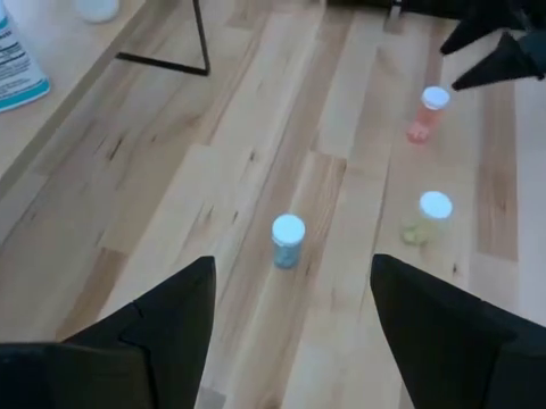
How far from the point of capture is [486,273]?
35.0 centimetres

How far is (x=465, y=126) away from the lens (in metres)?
0.443

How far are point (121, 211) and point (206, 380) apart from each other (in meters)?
0.189

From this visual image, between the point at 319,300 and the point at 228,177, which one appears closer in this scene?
the point at 319,300

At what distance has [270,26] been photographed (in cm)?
53.8

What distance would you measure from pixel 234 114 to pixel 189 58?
125 mm

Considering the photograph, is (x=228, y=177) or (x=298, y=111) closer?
(x=228, y=177)

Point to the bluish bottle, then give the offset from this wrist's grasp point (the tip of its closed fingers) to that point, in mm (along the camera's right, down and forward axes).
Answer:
(288, 240), offset (6, 8, 187)

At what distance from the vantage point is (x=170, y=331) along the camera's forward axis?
6.7 cm

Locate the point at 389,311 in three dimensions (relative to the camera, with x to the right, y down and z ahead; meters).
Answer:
(0.030, 0.027, 0.095)

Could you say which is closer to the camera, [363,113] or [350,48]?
[363,113]

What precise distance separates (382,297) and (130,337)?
66 millimetres

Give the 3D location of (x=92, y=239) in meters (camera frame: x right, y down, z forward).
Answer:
(-0.181, 0.035, 0.361)

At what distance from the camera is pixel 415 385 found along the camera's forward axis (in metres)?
0.083

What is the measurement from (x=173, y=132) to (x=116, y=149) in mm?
68

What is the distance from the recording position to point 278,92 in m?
0.468

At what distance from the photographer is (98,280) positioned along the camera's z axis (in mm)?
340

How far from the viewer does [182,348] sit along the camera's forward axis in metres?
0.074
